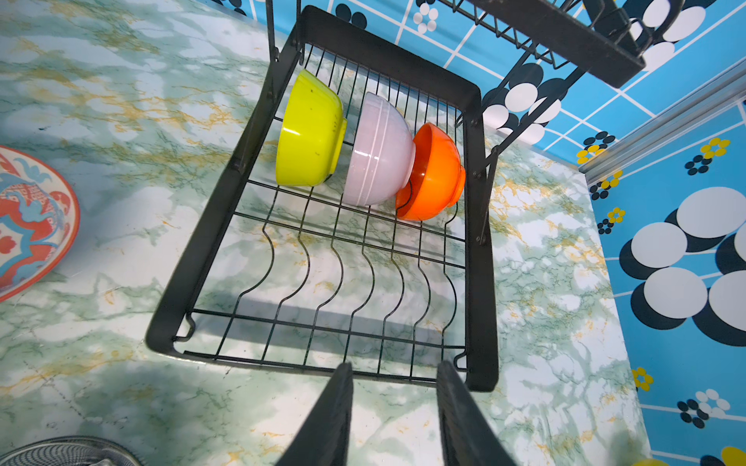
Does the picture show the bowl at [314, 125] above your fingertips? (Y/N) Y
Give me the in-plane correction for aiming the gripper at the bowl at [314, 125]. Left 3 inches; up 2 inches
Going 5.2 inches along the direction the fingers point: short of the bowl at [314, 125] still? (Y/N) Y
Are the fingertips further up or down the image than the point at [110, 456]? Up
